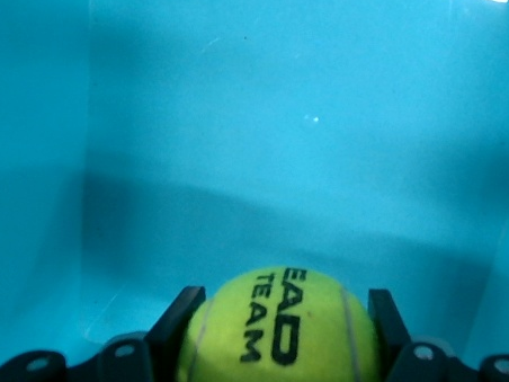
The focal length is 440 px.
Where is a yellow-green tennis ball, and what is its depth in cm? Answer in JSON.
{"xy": [282, 346], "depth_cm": 11.9}
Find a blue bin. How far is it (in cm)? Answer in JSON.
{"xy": [401, 87], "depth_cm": 20.9}
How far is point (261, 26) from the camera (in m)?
0.20
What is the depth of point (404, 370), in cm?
10.5
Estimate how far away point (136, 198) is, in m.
0.23
